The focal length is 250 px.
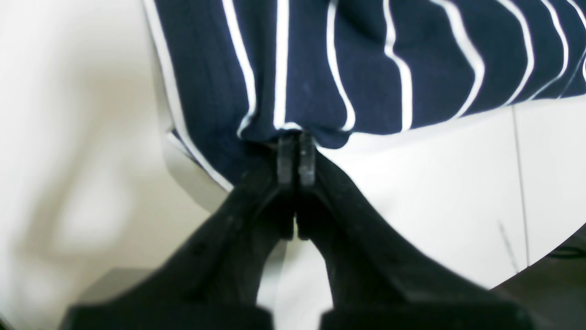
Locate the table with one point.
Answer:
[435, 184]

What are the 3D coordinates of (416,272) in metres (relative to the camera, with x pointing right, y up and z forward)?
(0.025, -0.023, 0.053)

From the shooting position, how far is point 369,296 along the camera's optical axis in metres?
0.060

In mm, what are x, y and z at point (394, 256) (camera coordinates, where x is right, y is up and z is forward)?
(22, -20, 57)

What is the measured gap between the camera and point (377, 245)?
6.0 cm

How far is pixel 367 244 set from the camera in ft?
0.198

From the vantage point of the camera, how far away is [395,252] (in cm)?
5.8

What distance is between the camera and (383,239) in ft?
0.203

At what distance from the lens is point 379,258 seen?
5.7 centimetres

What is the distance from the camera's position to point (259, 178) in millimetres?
87

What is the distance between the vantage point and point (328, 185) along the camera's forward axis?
0.082 meters
